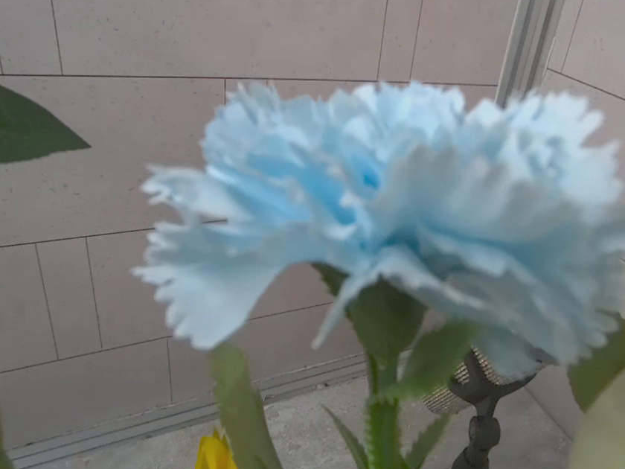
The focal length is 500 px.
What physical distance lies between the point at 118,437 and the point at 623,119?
567mm

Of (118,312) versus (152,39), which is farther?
(118,312)

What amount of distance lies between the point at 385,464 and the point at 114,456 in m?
0.48

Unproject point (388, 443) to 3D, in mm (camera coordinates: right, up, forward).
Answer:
(13, -31, 81)

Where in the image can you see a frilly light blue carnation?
(386, 211)

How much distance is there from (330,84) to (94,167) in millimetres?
218

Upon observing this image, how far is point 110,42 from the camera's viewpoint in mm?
412

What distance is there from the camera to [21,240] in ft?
1.53

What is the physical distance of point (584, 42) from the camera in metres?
0.47

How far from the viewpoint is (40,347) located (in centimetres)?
51.9

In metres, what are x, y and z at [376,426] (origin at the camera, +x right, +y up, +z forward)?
(0.011, -0.029, 0.083)

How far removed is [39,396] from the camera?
0.54 meters

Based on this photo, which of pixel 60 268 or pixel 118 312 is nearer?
pixel 60 268

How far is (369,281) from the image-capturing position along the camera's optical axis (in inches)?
2.84

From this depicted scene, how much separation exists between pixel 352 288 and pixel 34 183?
44.0cm

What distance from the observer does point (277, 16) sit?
0.44 m

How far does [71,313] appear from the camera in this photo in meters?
0.51
